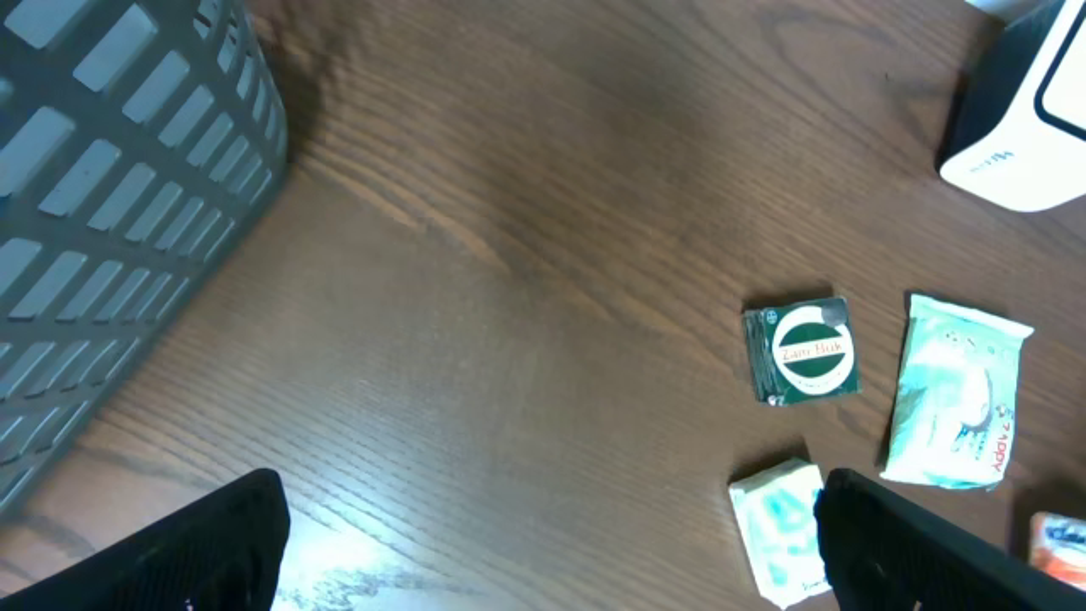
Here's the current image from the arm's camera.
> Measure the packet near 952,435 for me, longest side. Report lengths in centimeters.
12.5
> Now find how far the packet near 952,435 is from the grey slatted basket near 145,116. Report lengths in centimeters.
45.2
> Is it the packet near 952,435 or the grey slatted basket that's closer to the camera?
grey slatted basket
